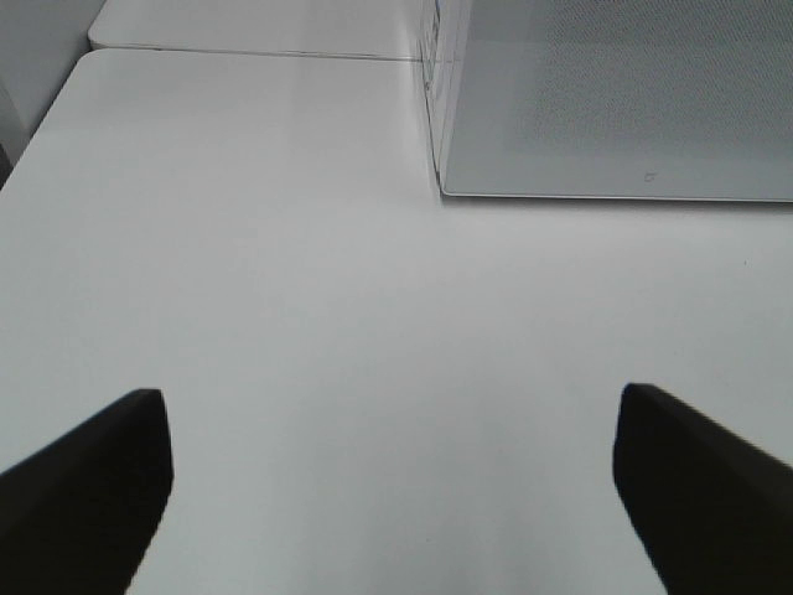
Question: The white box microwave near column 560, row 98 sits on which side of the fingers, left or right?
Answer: Right.

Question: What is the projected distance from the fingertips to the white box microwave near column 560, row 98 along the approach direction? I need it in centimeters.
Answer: 36.4 centimetres.

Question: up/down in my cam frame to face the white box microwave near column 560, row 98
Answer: Up.

